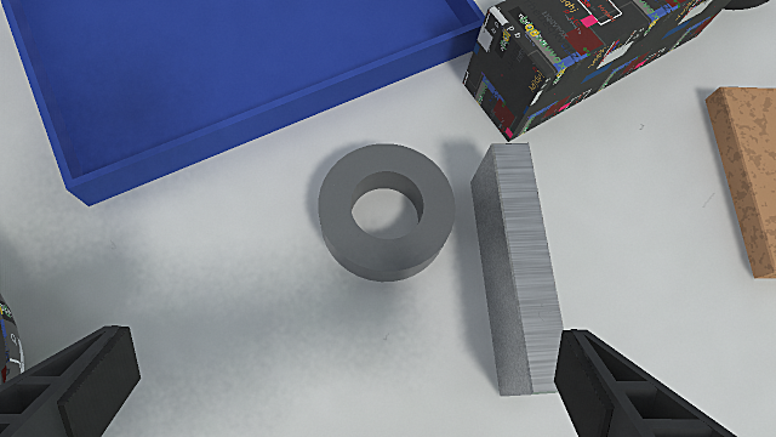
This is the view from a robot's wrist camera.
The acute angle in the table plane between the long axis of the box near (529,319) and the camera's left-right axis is 86 deg.
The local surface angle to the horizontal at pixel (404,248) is 0 deg.
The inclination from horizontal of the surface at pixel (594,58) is 89 deg.
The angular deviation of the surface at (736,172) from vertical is 0 deg.
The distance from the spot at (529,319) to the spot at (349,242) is 0.078 m.
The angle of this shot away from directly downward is 21 deg.
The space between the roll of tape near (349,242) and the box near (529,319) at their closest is 0.013 m.
